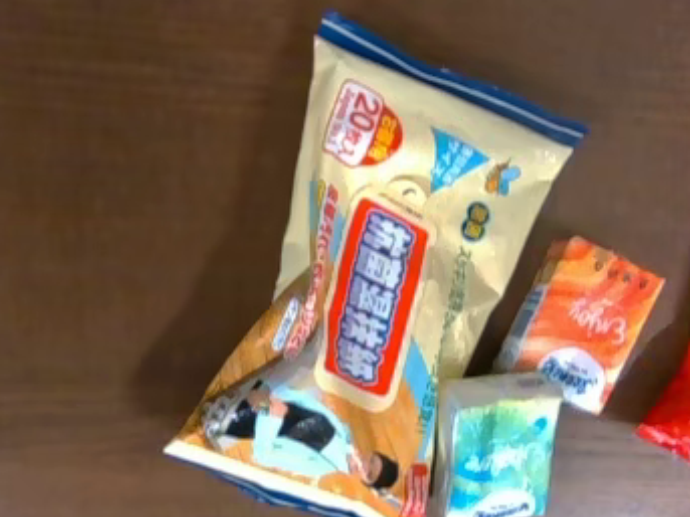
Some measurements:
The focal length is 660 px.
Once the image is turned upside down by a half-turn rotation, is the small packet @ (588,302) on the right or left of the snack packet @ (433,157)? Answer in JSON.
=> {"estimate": "left"}
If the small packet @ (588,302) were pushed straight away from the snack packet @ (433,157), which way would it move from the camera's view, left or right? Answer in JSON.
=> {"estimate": "right"}
